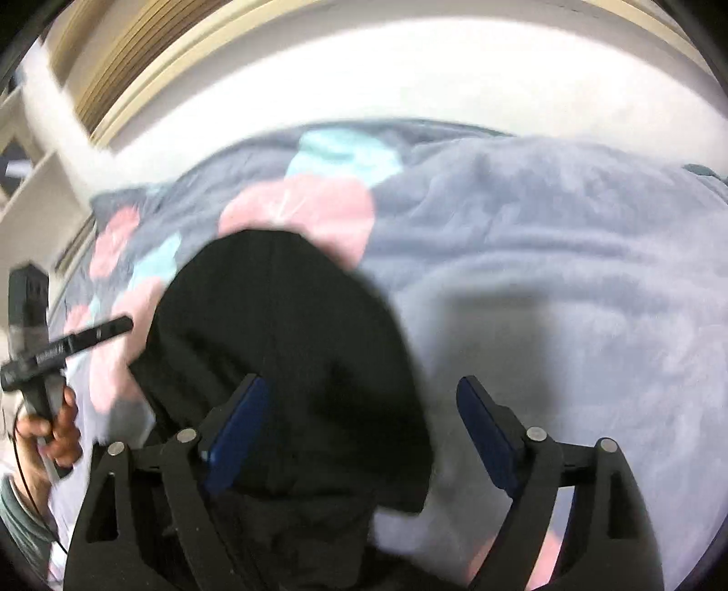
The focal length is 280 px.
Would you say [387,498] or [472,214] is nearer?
[387,498]

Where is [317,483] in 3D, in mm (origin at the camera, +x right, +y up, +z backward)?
(-28, -112, -147)

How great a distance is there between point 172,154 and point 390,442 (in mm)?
638

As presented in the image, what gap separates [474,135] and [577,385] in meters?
0.27

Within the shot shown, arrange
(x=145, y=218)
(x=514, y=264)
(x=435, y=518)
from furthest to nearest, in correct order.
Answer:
(x=145, y=218)
(x=514, y=264)
(x=435, y=518)

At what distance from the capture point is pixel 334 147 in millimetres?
307

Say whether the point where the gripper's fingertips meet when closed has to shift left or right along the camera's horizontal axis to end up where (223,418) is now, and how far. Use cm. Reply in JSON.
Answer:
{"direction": "left", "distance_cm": 4.6}

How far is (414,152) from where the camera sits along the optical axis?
266 mm

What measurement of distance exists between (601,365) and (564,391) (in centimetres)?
3.5

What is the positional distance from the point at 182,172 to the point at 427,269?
22.91 inches

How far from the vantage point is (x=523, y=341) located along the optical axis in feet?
0.53

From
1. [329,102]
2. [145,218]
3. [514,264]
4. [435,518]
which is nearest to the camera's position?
[435,518]

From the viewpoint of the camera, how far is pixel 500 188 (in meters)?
0.21

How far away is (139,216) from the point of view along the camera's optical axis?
0.48 metres

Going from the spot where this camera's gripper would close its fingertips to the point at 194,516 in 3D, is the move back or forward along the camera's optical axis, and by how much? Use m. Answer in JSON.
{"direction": "back", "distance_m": 0.091}

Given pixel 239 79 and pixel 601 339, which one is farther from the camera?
pixel 239 79

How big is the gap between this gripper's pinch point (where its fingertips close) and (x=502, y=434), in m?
0.07

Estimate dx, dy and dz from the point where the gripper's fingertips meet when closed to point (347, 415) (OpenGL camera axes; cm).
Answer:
(-1.0, -3.1, -3.2)

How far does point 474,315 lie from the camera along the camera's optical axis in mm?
182

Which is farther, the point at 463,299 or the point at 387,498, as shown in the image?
the point at 463,299

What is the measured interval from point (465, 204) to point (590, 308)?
0.438 ft

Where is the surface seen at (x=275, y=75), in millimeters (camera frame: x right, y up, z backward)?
(-118, 311, -274)

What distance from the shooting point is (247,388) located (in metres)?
0.09

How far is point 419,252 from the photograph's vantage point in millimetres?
218

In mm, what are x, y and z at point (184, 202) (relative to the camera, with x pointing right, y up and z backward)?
(-307, 175, -390)

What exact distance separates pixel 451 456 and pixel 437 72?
0.38 m

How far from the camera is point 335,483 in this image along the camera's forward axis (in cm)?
14.6
